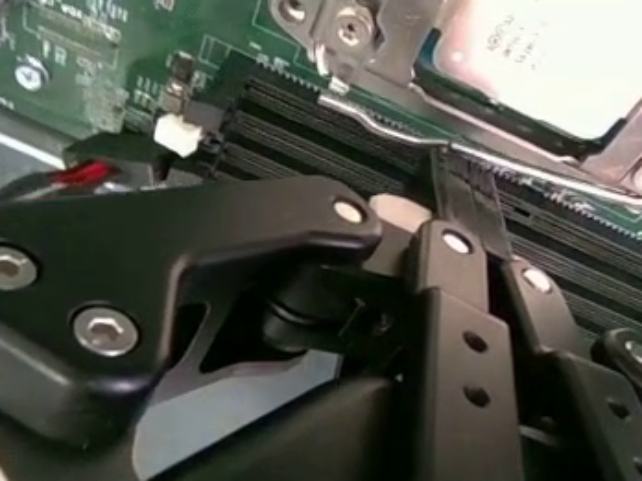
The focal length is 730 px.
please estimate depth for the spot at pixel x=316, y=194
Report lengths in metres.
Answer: Estimated at 0.114 m.
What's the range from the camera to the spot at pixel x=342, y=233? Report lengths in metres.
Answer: Roughly 0.108 m from the viewpoint.
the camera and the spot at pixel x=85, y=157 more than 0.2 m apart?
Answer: no
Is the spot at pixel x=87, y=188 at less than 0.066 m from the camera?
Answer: no
